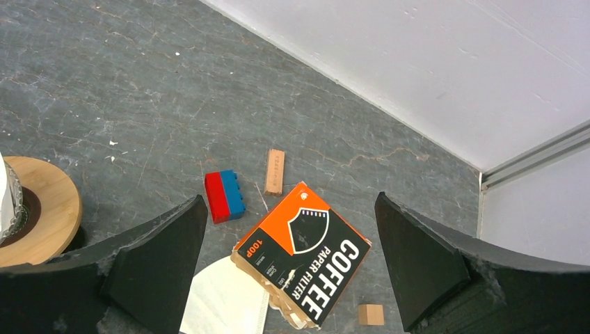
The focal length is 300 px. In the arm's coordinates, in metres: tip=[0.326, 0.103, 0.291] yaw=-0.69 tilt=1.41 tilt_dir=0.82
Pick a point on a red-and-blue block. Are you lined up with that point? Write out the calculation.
Red-and-blue block: at (222, 187)
Where the gripper would land if lowered straight down: (226, 282)
Offset right in the image ~ -0.019 m
Offset up in the image ~ 0.119 m
Image right, in the arm's axes = (cos(yaw), sin(yaw)) = (cos(-0.69), sin(-0.69)) = (0.771, -0.637)
Image up, in the arm's axes = (-sin(yaw), cos(yaw)) = (0.637, 0.771)
Move = offset right * image right + offset up * image up = -0.019 * (0.771, -0.637) + 0.119 * (0.637, 0.771) = (0.061, 0.104) m
New position = tip + move = (0.326, 0.103) + (0.061, 0.104) = (0.387, 0.207) m
Length of the move = sqrt(0.061**2 + 0.104**2) = 0.121 m
Lined up (within 0.02 m)? 0.121 >= 0.02, so no
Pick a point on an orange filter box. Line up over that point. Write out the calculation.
Orange filter box: at (302, 252)
Where the gripper would land if lowered straight down: (226, 282)
Offset right in the image ~ 0.086 m
Offset up in the image ~ 0.034 m
Image right, in the arm's axes = (cos(yaw), sin(yaw)) = (cos(-0.69), sin(-0.69)) = (0.771, -0.637)
Image up, in the arm's axes = (-sin(yaw), cos(yaw)) = (0.637, 0.771)
Move = offset right * image right + offset up * image up = 0.086 * (0.771, -0.637) + 0.034 * (0.637, 0.771) = (0.088, -0.029) m
New position = tip + move = (0.326, 0.103) + (0.088, -0.029) = (0.414, 0.074) m
Length of the move = sqrt(0.088**2 + (-0.029)**2) = 0.093 m
Lined up before the move (within 0.02 m)? 0.093 >= 0.02, so no
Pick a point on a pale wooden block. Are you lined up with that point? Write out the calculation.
Pale wooden block: at (275, 166)
Where the gripper would land if lowered straight down: (226, 282)
Offset right in the image ~ 0.058 m
Offset up in the image ~ 0.173 m
Image right, in the arm's axes = (cos(yaw), sin(yaw)) = (cos(-0.69), sin(-0.69)) = (0.771, -0.637)
Image up, in the arm's axes = (-sin(yaw), cos(yaw)) = (0.637, 0.771)
Move = offset right * image right + offset up * image up = 0.058 * (0.771, -0.637) + 0.173 * (0.637, 0.771) = (0.155, 0.096) m
New position = tip + move = (0.326, 0.103) + (0.155, 0.096) = (0.481, 0.199) m
Length of the move = sqrt(0.155**2 + 0.096**2) = 0.182 m
Lined up (within 0.02 m)? 0.182 >= 0.02, so no
